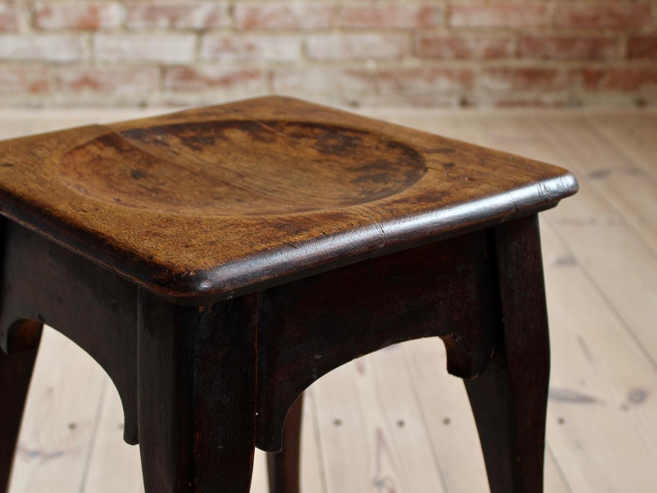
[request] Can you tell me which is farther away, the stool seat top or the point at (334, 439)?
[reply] the point at (334, 439)
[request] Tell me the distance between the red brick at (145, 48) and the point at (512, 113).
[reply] 0.75m
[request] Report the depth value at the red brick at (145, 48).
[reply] 2.84m
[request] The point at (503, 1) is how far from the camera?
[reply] 2.81m
